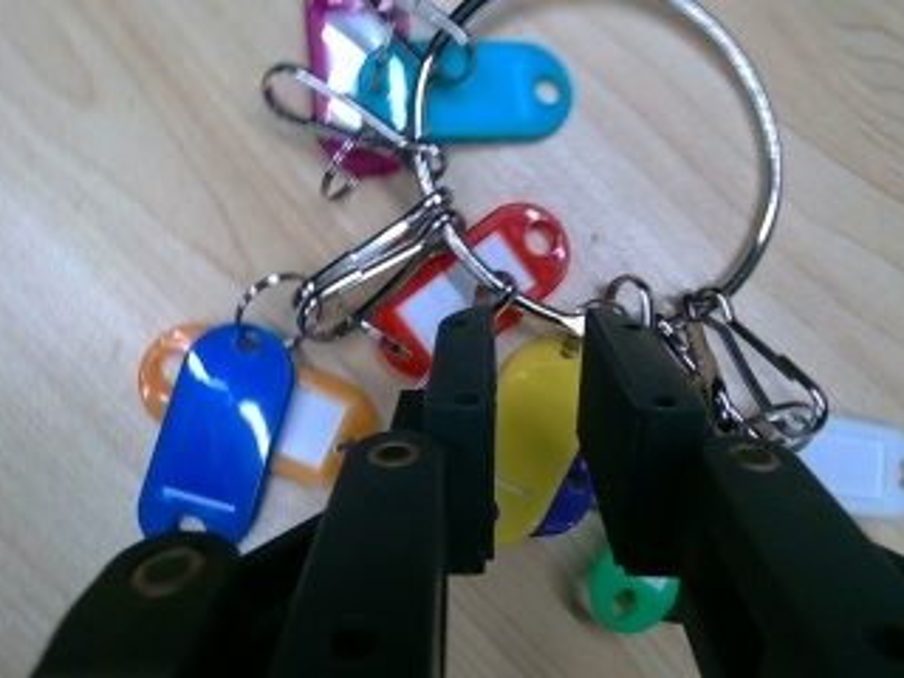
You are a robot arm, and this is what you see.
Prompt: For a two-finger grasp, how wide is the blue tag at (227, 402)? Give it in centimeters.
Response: approx. 2 cm

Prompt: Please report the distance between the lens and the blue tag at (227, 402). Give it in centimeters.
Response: approx. 12 cm

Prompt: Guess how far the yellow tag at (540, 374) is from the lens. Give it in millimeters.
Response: approx. 114 mm

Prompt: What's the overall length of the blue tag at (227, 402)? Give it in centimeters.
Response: approx. 4 cm

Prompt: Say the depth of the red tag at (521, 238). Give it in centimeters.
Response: approx. 13 cm

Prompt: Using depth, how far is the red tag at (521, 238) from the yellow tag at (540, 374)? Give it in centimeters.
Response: approx. 3 cm

